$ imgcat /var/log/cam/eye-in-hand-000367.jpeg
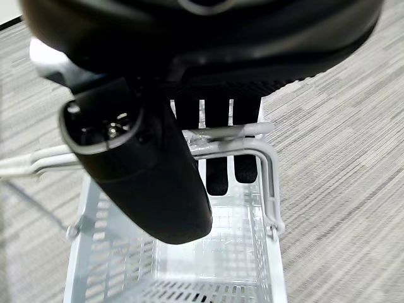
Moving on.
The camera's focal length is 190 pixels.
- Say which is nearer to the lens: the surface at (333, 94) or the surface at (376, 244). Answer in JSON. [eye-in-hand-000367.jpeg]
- {"answer": "surface at (376, 244)"}
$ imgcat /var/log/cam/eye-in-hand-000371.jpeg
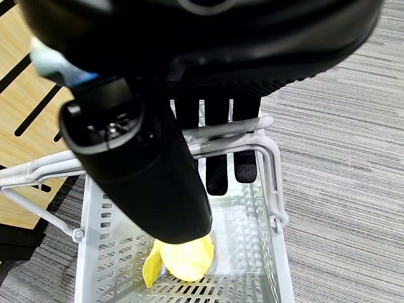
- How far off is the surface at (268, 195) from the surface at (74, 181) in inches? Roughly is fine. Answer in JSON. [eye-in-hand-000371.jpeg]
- {"answer_in": 29}
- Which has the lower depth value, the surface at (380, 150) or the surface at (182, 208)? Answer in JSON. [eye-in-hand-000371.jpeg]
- {"answer": "surface at (182, 208)"}
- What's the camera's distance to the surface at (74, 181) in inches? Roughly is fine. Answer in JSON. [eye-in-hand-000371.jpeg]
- {"answer_in": 27}
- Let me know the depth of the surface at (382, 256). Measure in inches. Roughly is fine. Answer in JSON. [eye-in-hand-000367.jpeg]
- {"answer_in": 21}
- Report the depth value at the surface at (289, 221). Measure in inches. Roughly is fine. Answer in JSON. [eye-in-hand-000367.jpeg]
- {"answer_in": 24}
